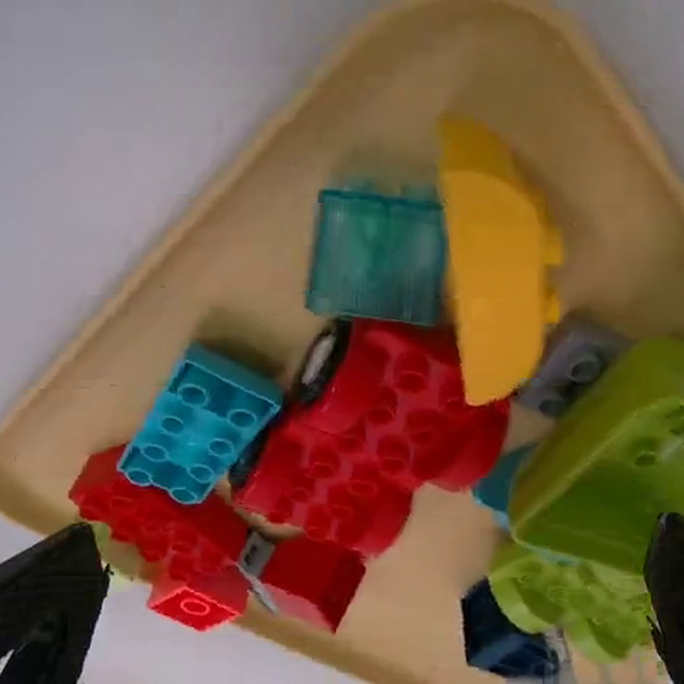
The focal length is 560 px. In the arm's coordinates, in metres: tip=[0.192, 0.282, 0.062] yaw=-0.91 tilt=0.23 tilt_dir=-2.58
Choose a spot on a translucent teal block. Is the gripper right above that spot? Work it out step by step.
Translucent teal block: at (377, 256)
Where the gripper would land: (378, 321)
Offset right in the image ≈ -0.001 m
Offset up in the image ≈ 0.017 m
Image right, in the arm's axes = (cos(yaw), sin(yaw)) = (cos(-0.91), sin(-0.91)) = (0.614, -0.790)
Image up, in the arm's axes = (-sin(yaw), cos(yaw)) = (0.790, 0.614)
Move = offset right × image right + offset up × image up = -0.001 × (0.614, -0.790) + 0.017 × (0.790, 0.614) = (0.013, 0.011) m
New position = tip + move = (0.192, 0.282) + (0.013, 0.011) = (0.205, 0.293) m
Length of the move = √(0.013² + 0.011²) = 0.017 m
Lined up (within 0.02 m)? 0.017 < 0.02, so yes
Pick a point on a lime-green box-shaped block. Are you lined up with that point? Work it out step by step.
Lime-green box-shaped block: at (668, 455)
Where the gripper would land: (378, 321)
Offset right in the image ≈ 0.088 m
Offset up in the image ≈ -0.046 m
Image right, in the arm's axes = (cos(yaw), sin(yaw)) = (cos(-0.91), sin(-0.91)) = (0.614, -0.790)
Image up, in the arm's axes = (-sin(yaw), cos(yaw)) = (0.790, 0.614)
Move = offset right × image right + offset up × image up = 0.088 × (0.614, -0.790) + (-0.046) × (0.790, 0.614) = (0.018, -0.098) m
New position = tip + move = (0.192, 0.282) + (0.018, -0.098) = (0.210, 0.184) m
Length of the move = √(0.018² + (-0.098)²) = 0.100 m
Lined up (within 0.02 m)? 0.100 ≥ 0.02, so no
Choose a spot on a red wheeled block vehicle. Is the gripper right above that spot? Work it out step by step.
Red wheeled block vehicle: at (374, 425)
Where the gripper would land: (378, 321)
Offset right in the image ≈ -0.001 m
Offset up in the image ≈ -0.037 m
Image right, in the arm's axes = (cos(yaw), sin(yaw)) = (cos(-0.91), sin(-0.91)) = (0.614, -0.790)
Image up, in the arm's axes = (-sin(yaw), cos(yaw)) = (0.790, 0.614)
Move = offset right × image right + offset up × image up = -0.001 × (0.614, -0.790) + (-0.037) × (0.790, 0.614) = (-0.030, -0.022) m
New position = tip + move = (0.192, 0.282) + (-0.030, -0.022) = (0.162, 0.260) m
Length of the move = √((-0.030)² + (-0.022)²) = 0.037 m
Lined up (within 0.02 m)? 0.037 ≥ 0.02, so no
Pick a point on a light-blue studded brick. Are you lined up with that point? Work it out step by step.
Light-blue studded brick: at (199, 422)
Where the gripper would land: (378, 321)
Offset right in the image ≈ -0.058 m
Offset up in the image ≈ -0.045 m
Image right, in the arm's axes = (cos(yaw), sin(yaw)) = (cos(-0.91), sin(-0.91)) = (0.614, -0.790)
Image up, in the arm's axes = (-sin(yaw), cos(yaw)) = (0.790, 0.614)
Move = offset right × image right + offset up × image up = -0.058 × (0.614, -0.790) + (-0.045) × (0.790, 0.614) = (-0.071, 0.018) m
New position = tip + move = (0.192, 0.282) + (-0.071, 0.018) = (0.121, 0.300) m
Length of the move = √((-0.071)² + 0.018²) = 0.073 m
Lined up (within 0.02 m)? 0.073 ≥ 0.02, so no
